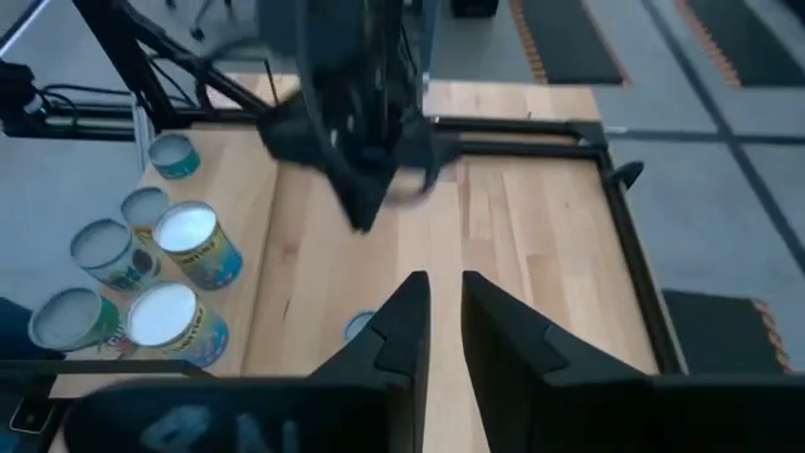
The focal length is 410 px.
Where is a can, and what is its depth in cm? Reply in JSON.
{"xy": [191, 239], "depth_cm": 43.9}
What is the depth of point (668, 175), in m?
1.827
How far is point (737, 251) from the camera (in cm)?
162.2
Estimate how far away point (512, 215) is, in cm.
63.8
